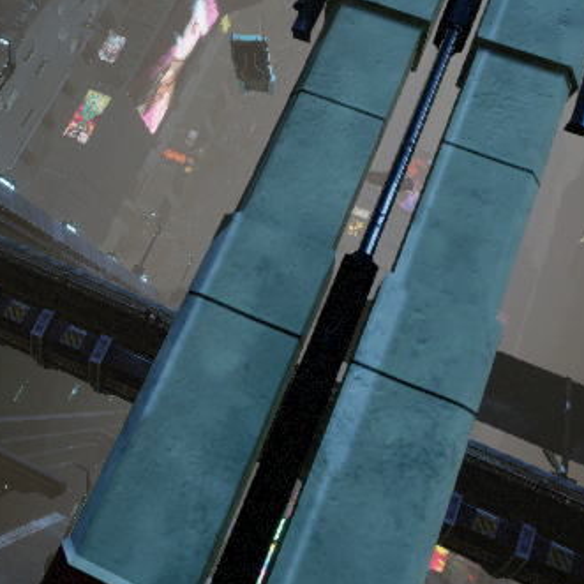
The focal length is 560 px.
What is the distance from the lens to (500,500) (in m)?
10.6

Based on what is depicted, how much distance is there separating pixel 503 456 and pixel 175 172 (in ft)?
229

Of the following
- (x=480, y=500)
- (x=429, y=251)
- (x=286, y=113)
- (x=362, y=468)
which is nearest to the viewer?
(x=362, y=468)

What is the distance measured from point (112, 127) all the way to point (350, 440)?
4478 cm

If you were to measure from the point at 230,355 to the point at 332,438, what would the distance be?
852 mm

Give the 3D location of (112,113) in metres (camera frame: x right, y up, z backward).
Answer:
(-14.01, 14.03, -42.75)

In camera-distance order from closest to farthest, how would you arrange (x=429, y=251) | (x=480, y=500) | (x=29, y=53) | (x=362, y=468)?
(x=362, y=468) → (x=429, y=251) → (x=480, y=500) → (x=29, y=53)

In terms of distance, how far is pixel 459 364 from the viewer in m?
3.80

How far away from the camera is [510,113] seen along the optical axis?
4.15 metres

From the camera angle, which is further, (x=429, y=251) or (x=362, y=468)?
(x=429, y=251)

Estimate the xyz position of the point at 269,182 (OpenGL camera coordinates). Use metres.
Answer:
(-0.17, 0.83, -4.13)

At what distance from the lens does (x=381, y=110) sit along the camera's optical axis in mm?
4198

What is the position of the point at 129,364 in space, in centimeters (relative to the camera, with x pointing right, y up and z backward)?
(-316, -134, -1134)

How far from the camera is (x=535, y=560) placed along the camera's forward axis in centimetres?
1068

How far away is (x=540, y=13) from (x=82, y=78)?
1752 inches

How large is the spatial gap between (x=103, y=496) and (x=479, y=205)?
3191 millimetres

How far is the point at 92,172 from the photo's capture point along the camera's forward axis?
43.8 metres

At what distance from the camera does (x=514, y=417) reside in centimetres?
1626

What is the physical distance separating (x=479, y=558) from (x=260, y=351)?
9.14 metres

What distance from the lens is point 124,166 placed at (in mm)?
48336

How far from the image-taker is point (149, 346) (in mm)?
11436

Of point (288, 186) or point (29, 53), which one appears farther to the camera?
point (29, 53)
